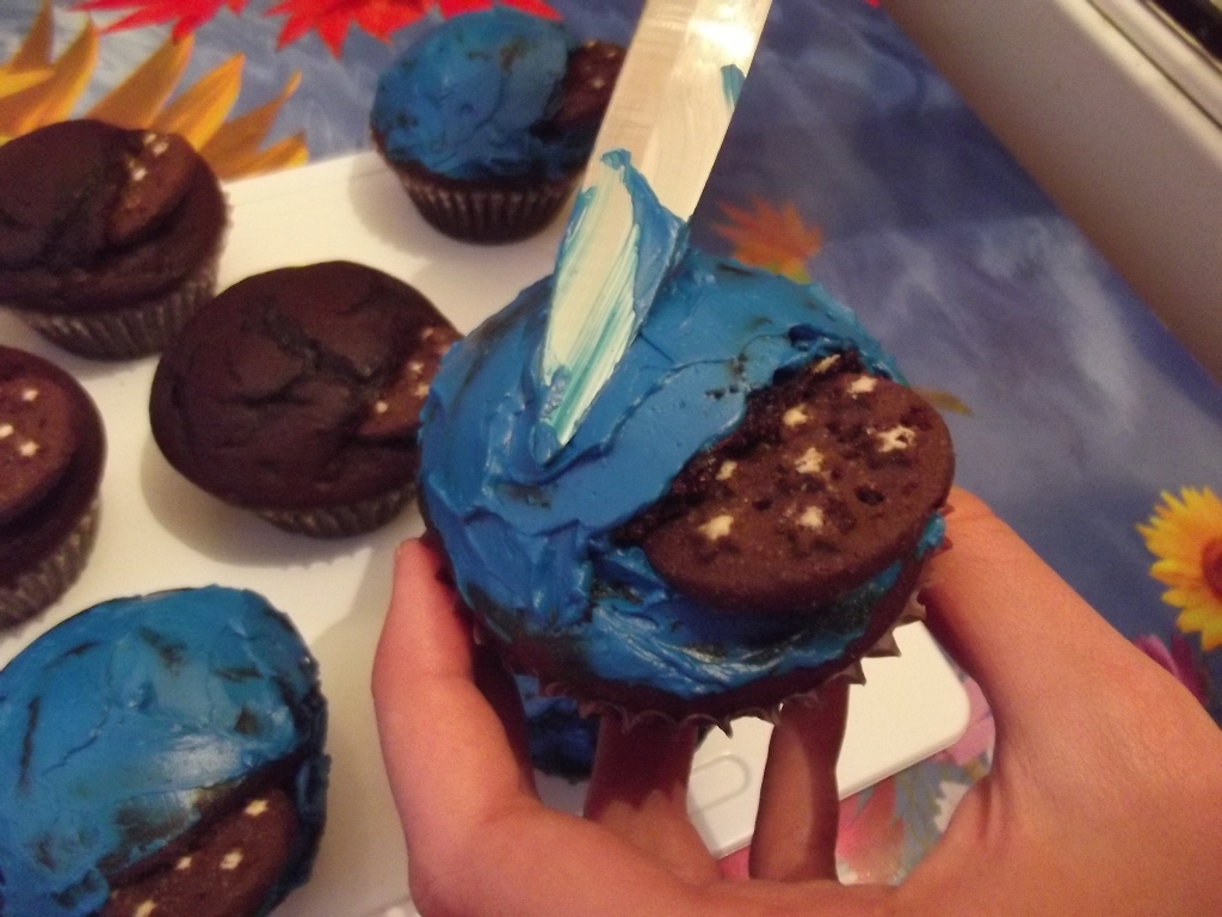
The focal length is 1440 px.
the chocolate cookie @ (802, 493) size along longest axis (centimeters): 4.1
object width the unfrosted chocolate cupcake @ (302, 397) (centimeters): 5.8
the blue frosted cupcake @ (689, 494) width, estimated (centimeters): 7.2
point-to-point distance the unfrosted chocolate cupcake @ (302, 397)–the brown paper cupcake liner @ (760, 713) (centimeters): 10.8
the chocolate cookie @ (802, 493) to the blue frosted cupcake @ (689, 494) dist (centimeters): 1.5
